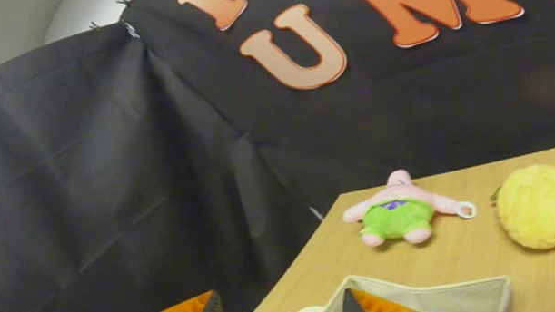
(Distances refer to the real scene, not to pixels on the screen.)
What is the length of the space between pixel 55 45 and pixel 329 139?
38.35 inches

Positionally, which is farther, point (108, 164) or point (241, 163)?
point (241, 163)

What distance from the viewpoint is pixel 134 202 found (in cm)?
77.7

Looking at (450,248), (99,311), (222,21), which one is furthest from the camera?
(222,21)

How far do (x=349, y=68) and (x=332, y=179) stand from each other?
426 mm

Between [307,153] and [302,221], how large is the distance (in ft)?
1.036

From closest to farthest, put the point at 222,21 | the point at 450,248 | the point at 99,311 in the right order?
1. the point at 450,248
2. the point at 99,311
3. the point at 222,21

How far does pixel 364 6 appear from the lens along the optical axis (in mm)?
642

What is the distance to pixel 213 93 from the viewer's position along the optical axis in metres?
1.031

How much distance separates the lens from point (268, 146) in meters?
1.045

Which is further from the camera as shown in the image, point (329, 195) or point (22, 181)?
point (329, 195)

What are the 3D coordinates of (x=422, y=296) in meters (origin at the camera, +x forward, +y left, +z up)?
(0.221, -0.135, -0.144)

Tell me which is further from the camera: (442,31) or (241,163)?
(241,163)

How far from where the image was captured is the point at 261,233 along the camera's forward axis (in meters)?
1.031

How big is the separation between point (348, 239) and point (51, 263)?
0.771 meters

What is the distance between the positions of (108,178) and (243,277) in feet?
1.977

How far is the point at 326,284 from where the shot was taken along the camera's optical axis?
20.90 inches

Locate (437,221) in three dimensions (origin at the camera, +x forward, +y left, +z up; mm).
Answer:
(524, -323, -143)

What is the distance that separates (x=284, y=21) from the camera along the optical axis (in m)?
0.763

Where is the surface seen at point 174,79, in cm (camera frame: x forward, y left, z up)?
(98.5, 35.9, 32.0)

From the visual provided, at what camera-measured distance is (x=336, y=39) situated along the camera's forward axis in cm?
72.9

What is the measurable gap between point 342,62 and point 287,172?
492mm

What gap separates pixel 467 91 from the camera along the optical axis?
0.616m
